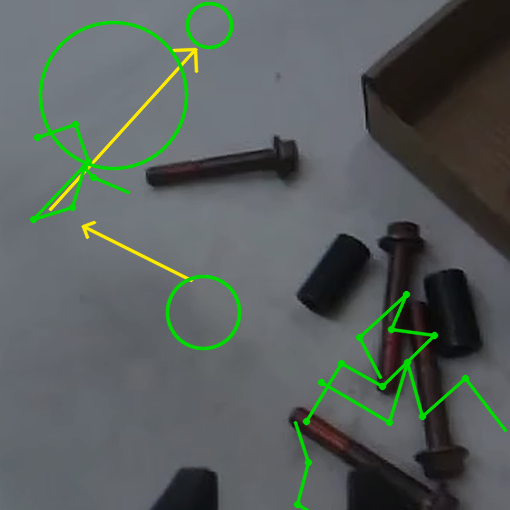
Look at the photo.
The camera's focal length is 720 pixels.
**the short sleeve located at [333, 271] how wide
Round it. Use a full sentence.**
The real width of the short sleeve located at [333, 271] is roughly 2 centimeters.

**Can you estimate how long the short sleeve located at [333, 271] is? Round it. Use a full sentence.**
A ruler laid along the short sleeve located at [333, 271] would read about 4 centimeters.

